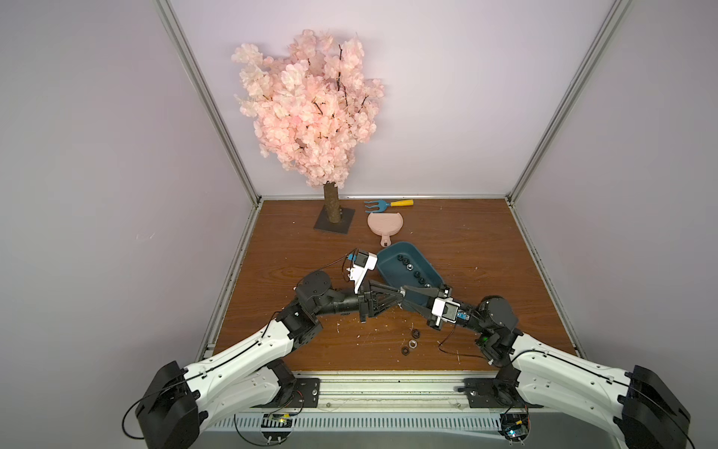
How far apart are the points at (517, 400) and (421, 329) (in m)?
0.299
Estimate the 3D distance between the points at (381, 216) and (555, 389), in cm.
77.7
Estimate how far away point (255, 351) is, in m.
0.499
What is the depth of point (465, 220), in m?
1.153
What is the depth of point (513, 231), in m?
1.129
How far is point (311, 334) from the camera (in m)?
0.572
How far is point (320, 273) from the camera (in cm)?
56.5
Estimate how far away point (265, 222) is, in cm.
116.4
